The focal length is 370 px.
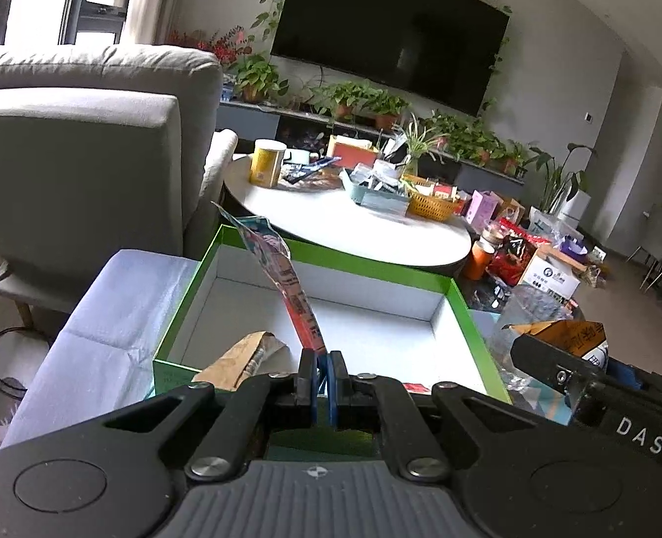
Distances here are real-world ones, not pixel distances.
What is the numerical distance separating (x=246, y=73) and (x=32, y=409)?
2.303 metres

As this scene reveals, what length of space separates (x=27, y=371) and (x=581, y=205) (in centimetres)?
375.0

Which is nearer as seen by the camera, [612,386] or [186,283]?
[612,386]

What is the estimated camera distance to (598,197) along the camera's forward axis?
10.968 feet

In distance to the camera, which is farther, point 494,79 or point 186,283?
point 494,79

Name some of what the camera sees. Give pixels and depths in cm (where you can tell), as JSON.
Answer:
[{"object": "slim pink-and-blue snack packet", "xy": [284, 288]}, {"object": "brown snack bag", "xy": [237, 361], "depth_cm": 23.8}, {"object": "green box", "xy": [188, 296], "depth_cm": 28.0}]

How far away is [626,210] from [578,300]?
2254 millimetres

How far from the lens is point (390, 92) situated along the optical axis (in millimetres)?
2393

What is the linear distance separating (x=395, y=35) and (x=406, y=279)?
238.5cm

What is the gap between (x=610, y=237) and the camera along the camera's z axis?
134.54 inches

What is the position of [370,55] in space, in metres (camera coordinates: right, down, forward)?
(0.282, -1.453, 2.218)

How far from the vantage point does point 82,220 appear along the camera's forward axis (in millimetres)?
555

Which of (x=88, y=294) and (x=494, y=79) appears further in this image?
(x=494, y=79)

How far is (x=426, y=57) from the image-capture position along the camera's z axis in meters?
2.247

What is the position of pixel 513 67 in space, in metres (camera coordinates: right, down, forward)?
(1.444, -1.575, 2.322)

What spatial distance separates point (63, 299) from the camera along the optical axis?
0.711 meters

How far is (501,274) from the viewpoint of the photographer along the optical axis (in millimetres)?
1030

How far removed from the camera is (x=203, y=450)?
0.064 m
